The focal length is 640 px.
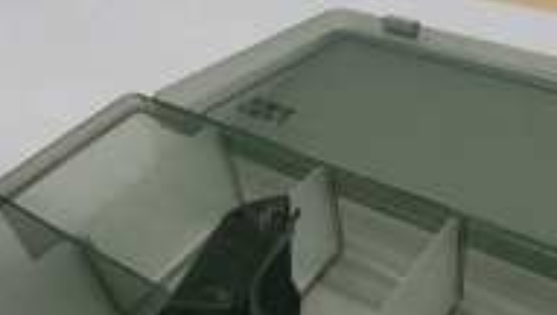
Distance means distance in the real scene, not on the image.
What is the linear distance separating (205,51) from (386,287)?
20.1 cm

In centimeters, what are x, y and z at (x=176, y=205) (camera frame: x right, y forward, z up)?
(-3.5, 23.2, -1.7)

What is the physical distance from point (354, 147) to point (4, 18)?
0.28m

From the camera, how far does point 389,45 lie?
0.33m

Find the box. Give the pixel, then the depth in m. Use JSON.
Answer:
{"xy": [348, 281], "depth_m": 0.220}

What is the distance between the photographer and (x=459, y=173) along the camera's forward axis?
24.8 centimetres

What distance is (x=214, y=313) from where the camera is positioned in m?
0.07

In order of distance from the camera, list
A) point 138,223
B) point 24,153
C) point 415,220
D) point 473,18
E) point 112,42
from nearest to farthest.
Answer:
point 415,220 → point 138,223 → point 24,153 → point 473,18 → point 112,42

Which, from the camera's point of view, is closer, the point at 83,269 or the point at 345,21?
the point at 83,269

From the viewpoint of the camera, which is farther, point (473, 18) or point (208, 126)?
point (473, 18)

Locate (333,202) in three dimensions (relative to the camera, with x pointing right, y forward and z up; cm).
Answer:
(1.9, 21.4, -1.5)

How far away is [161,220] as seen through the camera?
228mm

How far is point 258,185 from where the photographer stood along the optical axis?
9.74 inches

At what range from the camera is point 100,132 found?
25.7 cm

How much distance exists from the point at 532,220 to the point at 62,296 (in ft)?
0.53

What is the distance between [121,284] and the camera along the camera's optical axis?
195mm

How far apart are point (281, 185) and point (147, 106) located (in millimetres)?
63

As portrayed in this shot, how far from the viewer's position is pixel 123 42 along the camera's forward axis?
1.291 feet
